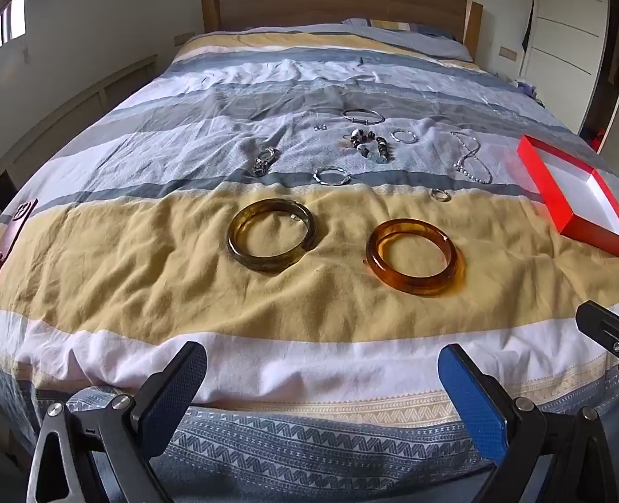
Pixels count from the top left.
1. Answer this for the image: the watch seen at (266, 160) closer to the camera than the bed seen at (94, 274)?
No.
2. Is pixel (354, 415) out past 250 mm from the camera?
No.
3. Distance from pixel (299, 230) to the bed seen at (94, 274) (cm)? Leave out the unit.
21.6
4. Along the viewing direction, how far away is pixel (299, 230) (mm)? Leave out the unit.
236
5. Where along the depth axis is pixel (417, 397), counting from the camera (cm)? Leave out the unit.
12.9
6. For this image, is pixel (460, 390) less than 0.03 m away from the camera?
No.
